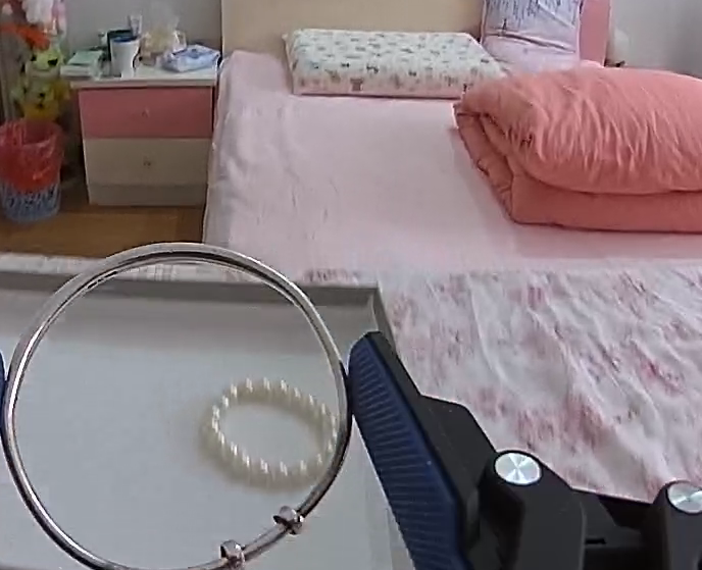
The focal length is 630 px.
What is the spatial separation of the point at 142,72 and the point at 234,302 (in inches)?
66.36

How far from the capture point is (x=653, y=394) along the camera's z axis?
1.217 feet

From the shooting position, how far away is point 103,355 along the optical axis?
1.143ft

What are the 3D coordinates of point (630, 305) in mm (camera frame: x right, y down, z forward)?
(218, 23, 454)

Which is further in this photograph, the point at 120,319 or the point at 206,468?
the point at 120,319

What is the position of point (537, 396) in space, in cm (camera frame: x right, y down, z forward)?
(11.4, 6.8, 36.6)

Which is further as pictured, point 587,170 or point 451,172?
point 451,172

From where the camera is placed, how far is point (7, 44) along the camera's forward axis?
6.019 feet

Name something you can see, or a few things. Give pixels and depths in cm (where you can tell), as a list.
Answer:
- white pearl bracelet (270, 431)
- thin silver bangle (176, 416)
- floral bedspread (638, 442): 33.6 cm

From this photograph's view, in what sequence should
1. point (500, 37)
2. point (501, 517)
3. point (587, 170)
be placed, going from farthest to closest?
point (500, 37) > point (587, 170) > point (501, 517)

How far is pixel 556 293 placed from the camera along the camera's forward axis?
1.518 ft

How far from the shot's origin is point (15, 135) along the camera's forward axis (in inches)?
72.09

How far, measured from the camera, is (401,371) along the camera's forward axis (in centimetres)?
10.7

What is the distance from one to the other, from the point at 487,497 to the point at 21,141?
212.1cm

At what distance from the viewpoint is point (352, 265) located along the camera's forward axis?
1.047 metres

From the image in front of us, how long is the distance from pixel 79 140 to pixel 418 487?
2153 millimetres

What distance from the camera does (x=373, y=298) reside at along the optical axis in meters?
0.386

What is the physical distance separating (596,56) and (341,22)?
3.296 ft
